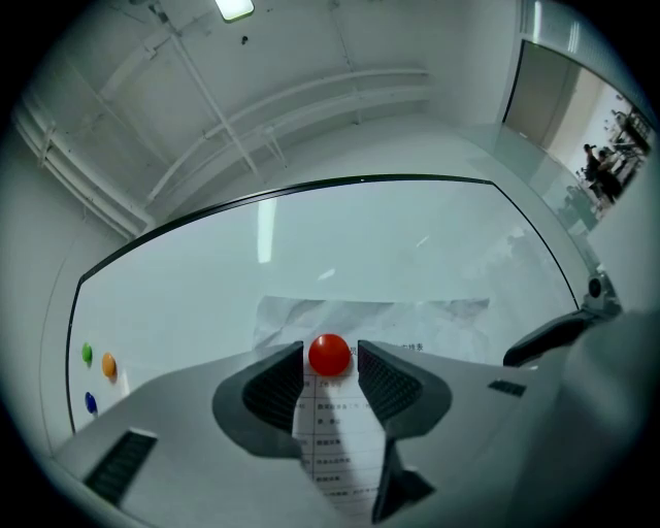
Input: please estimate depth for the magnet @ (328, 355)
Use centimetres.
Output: 9.7
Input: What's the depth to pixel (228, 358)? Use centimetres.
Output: 9.6
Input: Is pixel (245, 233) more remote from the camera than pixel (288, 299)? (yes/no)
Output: yes
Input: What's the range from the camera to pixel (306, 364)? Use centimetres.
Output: 10.1
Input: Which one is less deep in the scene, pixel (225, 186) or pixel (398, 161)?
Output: pixel (398, 161)
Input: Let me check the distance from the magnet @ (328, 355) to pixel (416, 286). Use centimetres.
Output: 10.2
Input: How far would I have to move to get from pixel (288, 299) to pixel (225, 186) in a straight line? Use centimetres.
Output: 211.3
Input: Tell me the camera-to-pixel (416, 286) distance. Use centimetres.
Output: 13.9
